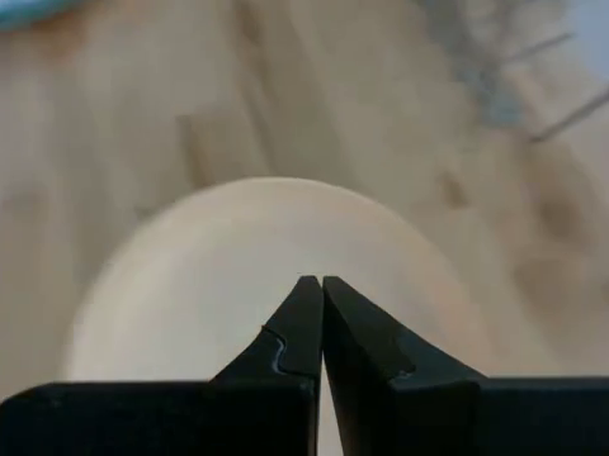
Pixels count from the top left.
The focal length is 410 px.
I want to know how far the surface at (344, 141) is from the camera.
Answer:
22.4 cm
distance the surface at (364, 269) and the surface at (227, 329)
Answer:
7.4 cm
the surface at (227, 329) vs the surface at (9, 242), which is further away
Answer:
the surface at (9, 242)
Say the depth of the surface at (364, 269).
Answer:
20.3 cm
